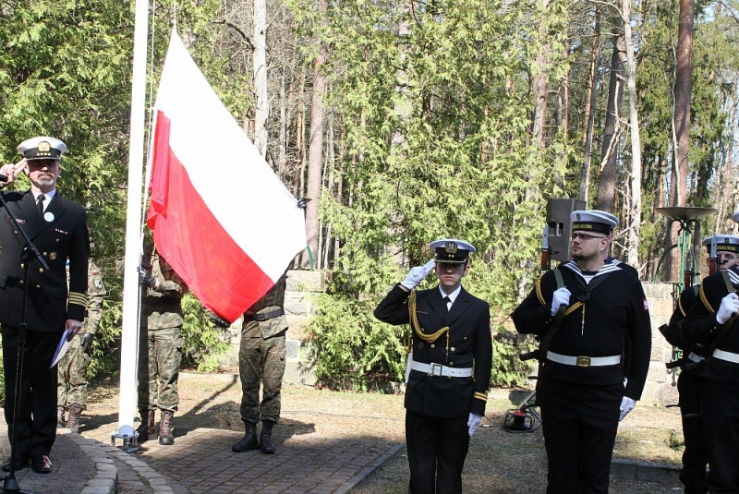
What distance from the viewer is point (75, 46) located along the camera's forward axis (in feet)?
38.0

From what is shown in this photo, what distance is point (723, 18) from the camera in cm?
3544

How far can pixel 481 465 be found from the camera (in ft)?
28.4

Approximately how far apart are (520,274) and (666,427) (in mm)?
3405

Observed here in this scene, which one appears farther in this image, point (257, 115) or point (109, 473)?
point (257, 115)

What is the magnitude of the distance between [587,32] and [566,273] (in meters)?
26.1

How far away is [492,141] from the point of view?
1378 cm

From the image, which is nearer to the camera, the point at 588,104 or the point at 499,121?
the point at 499,121

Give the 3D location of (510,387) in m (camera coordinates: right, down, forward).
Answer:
(2.26, 2.26, 13.85)

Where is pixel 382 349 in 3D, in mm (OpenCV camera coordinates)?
(203, 1560, 13090)

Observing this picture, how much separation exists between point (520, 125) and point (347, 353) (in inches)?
175

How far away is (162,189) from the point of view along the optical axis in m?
7.63

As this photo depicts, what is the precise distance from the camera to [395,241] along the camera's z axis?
13520 mm

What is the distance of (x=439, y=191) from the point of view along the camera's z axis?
1345 centimetres

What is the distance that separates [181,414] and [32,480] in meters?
5.34

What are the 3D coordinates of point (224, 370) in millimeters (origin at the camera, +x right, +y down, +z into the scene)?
(-2459, 2106, 14590)

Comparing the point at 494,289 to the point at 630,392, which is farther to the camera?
the point at 494,289

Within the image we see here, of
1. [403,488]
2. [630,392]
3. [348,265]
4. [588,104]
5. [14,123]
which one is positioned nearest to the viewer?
[630,392]

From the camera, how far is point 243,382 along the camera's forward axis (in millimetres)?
8448

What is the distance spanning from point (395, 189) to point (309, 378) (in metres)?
3.30

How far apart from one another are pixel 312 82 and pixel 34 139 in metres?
24.0

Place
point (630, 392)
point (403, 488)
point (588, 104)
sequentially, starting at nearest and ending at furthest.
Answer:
point (630, 392) < point (403, 488) < point (588, 104)

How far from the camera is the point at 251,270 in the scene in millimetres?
7827
